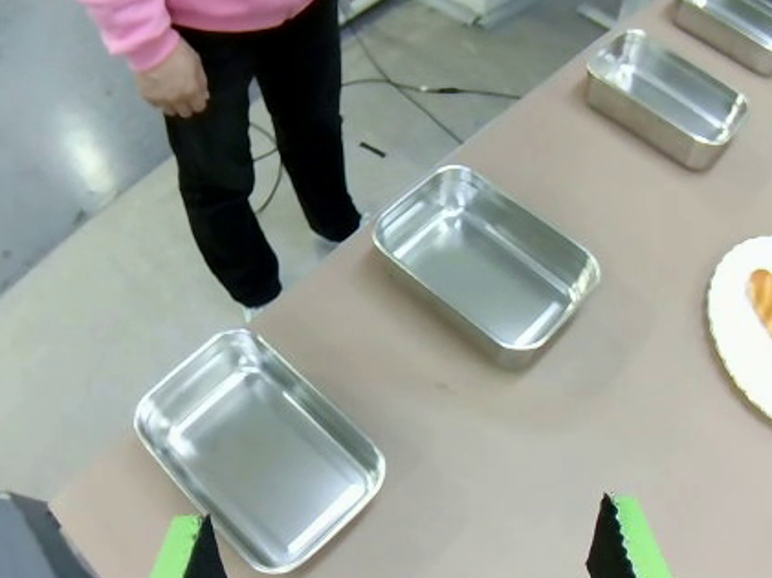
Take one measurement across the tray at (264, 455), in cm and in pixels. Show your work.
Real size ≈ 13.0 cm
Edges: (197, 505), (318, 392)
Apparent size = √((318 − 197)² + (505 − 392)²) = 166 px
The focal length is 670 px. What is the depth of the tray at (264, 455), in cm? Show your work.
Depth = focal length × real size ÷ apparent size = 670 × 13.0 ÷ 166 = 52.5 cm
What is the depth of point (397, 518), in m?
0.518
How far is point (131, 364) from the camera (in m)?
1.645
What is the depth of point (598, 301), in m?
0.597
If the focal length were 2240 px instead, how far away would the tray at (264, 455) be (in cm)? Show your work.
Depth = focal length × real size ÷ apparent size = 2240 × 13.0 ÷ 166 = 175.4 cm
